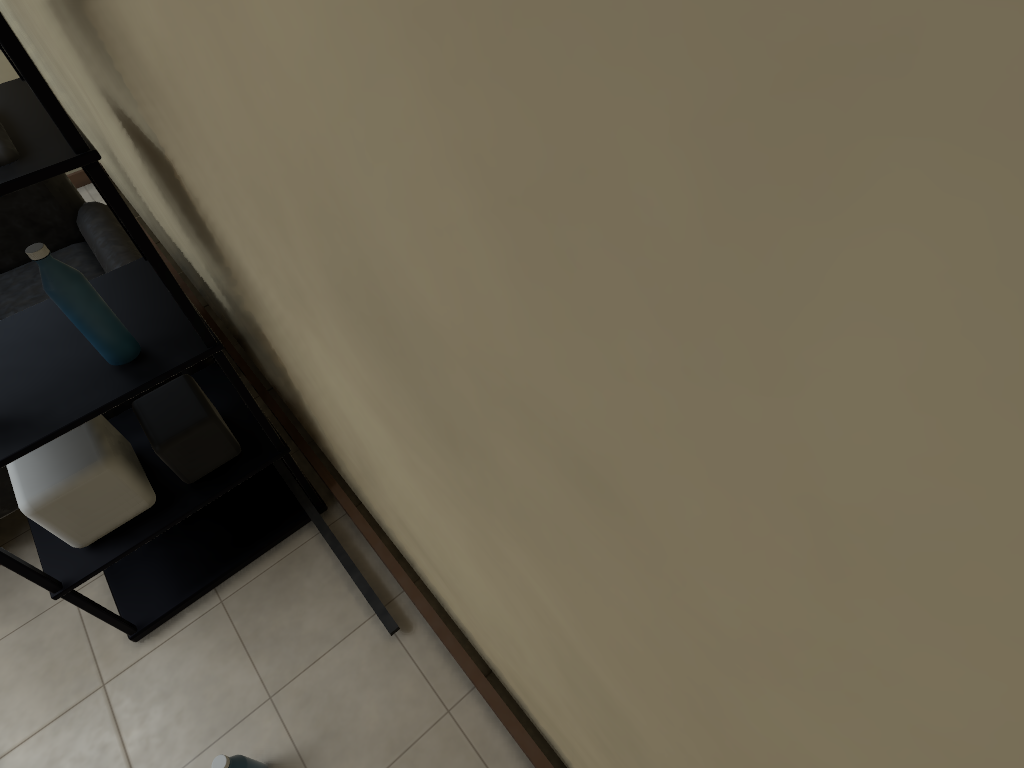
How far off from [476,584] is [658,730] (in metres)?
0.45

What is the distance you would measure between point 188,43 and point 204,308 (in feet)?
7.48

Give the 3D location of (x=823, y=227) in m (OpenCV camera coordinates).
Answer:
(0.082, -0.041, 0.153)

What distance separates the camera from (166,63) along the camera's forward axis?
652mm

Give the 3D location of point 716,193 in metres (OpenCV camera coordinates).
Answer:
(0.061, -0.057, 0.173)

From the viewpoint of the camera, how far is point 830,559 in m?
0.22

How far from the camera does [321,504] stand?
1.91 metres

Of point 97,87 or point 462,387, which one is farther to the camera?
point 97,87

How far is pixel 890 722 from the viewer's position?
251mm

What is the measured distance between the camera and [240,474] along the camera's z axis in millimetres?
1619

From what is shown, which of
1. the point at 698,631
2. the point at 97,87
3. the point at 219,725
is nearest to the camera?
the point at 698,631

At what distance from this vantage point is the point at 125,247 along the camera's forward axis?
199.5 cm

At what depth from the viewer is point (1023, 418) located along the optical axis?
14.0 centimetres

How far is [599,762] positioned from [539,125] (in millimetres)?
1056

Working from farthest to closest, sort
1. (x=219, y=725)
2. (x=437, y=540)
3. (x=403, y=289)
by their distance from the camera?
1. (x=219, y=725)
2. (x=437, y=540)
3. (x=403, y=289)

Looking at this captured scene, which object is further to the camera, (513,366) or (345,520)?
(345,520)

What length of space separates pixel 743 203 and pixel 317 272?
21.51 inches

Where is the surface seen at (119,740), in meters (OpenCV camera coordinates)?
(-1.044, 0.948, 1.539)

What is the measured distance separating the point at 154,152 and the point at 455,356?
1.11 metres

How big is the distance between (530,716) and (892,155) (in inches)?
62.43

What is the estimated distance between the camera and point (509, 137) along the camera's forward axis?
237 mm

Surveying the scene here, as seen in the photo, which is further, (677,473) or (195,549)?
(195,549)

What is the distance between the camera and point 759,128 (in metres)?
0.15
